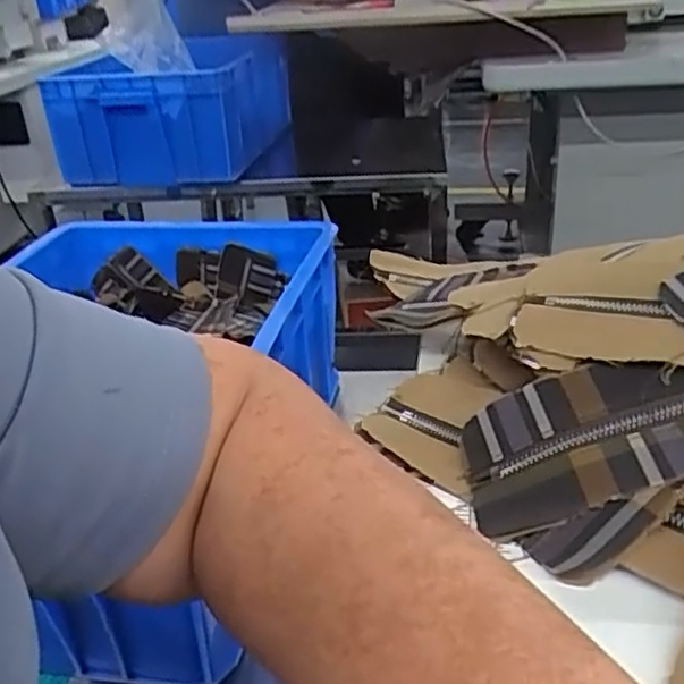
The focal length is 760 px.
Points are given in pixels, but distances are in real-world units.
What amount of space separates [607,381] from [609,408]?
0.013 metres

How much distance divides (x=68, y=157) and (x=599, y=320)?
1140 mm

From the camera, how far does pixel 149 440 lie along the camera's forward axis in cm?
25.5

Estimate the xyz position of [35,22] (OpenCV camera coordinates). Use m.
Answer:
(-0.806, -0.841, 2.004)

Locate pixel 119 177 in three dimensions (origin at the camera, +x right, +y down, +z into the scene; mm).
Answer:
(-378, -279, 1295)

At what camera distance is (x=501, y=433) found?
35.7 cm

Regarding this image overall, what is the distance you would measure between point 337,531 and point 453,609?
4.6 centimetres

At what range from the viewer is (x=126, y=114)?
1236 millimetres

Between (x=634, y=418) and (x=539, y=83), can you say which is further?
(x=539, y=83)

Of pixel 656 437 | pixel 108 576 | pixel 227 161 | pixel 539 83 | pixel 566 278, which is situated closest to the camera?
pixel 108 576

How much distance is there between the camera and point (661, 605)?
0.955 feet

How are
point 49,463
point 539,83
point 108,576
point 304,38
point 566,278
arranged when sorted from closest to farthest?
point 49,463 < point 108,576 < point 566,278 < point 539,83 < point 304,38

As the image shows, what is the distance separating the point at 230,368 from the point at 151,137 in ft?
3.415

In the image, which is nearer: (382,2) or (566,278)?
(566,278)

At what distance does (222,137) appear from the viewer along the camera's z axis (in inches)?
50.12

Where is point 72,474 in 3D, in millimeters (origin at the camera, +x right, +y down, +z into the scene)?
(-85, 42, 240)

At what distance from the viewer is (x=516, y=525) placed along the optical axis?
0.329 metres

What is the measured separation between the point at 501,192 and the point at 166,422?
2.427 m

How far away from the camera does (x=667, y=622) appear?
28.5 cm

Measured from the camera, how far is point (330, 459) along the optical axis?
265 mm

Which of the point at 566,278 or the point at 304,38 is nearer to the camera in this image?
the point at 566,278

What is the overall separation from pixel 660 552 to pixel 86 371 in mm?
229

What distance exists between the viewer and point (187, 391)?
10.71 inches
